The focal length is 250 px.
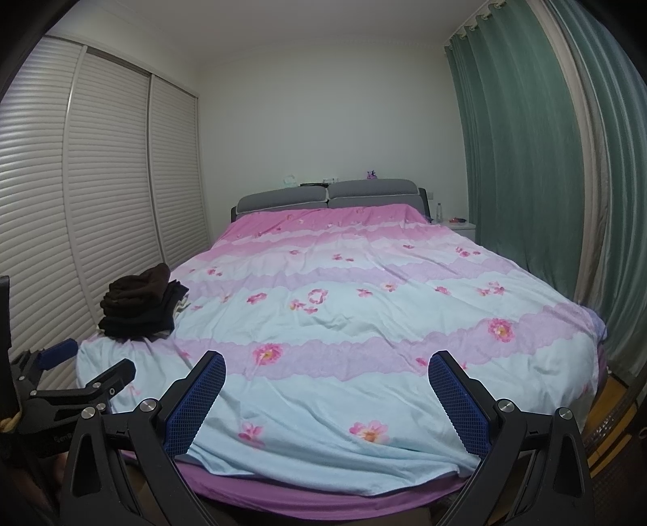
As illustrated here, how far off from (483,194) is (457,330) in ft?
6.732

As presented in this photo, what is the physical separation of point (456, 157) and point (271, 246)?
2253 millimetres

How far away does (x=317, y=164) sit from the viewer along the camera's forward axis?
2.414 meters

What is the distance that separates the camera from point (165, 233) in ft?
5.911

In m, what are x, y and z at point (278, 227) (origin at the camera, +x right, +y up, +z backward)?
(-0.359, 0.375, -1.786)

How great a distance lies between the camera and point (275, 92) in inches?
84.14

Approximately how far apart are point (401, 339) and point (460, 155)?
8.490 ft

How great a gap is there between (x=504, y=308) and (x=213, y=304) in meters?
0.934

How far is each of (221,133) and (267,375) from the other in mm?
2761

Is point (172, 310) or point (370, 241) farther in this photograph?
point (370, 241)

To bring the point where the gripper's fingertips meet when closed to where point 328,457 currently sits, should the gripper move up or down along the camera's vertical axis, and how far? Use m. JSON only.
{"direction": "down", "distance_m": 0.214}

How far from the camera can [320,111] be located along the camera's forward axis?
2222mm

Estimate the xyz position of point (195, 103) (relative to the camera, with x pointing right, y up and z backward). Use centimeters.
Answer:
(-151.8, 201.0, -204.4)

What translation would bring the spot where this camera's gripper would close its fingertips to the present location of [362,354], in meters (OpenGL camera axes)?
(0.079, -0.135, -0.409)

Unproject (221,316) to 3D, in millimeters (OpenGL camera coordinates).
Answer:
(-321, -117, -703)

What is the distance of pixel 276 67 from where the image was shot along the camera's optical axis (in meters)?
2.026

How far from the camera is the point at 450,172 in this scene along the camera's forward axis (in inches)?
91.40

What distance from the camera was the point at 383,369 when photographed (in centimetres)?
48.6

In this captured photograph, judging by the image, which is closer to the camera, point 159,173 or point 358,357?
point 358,357

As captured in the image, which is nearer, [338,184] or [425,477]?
[425,477]

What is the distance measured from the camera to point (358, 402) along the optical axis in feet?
1.286

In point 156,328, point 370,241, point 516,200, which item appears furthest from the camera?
point 516,200

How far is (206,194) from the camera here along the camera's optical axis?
8.208ft

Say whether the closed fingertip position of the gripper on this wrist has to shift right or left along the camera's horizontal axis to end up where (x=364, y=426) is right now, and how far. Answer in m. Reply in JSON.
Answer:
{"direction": "right", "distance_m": 0.057}

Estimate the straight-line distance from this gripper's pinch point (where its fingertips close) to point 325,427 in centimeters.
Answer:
28.5

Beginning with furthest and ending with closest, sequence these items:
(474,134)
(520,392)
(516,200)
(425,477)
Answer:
(474,134)
(516,200)
(520,392)
(425,477)

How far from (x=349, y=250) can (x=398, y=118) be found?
2.016 meters
